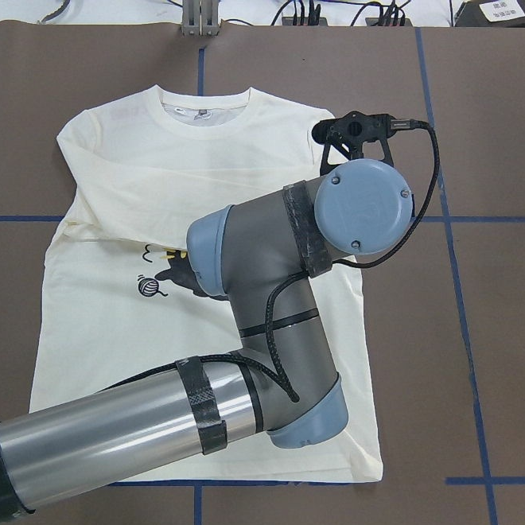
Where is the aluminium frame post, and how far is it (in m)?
(200, 17), 0.989 m
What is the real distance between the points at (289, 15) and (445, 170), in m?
0.49
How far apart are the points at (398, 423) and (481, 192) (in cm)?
41.9
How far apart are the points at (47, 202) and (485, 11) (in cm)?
93.2
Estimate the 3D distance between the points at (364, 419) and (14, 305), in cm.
54.3
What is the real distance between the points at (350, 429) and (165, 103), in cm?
62.1
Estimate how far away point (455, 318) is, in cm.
84.6
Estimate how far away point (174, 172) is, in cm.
92.7
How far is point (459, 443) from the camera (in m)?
0.78
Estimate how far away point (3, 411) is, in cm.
78.9
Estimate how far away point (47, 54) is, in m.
1.02
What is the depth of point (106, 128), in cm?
95.4
